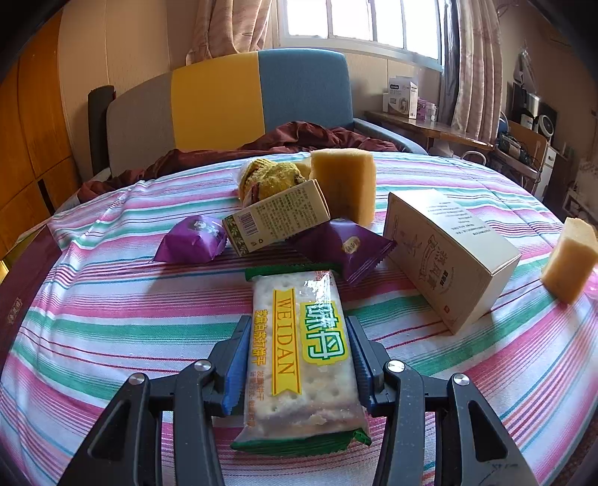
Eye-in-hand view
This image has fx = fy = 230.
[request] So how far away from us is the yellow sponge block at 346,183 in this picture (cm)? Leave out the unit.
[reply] 17.7
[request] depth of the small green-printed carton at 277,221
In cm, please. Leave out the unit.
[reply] 15.2
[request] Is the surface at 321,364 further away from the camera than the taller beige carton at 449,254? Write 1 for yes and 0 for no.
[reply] 0
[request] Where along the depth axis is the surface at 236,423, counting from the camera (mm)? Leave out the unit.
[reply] 84
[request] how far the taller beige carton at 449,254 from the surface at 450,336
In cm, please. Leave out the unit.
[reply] 5.0
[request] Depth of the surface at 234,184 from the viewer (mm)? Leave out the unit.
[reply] 298
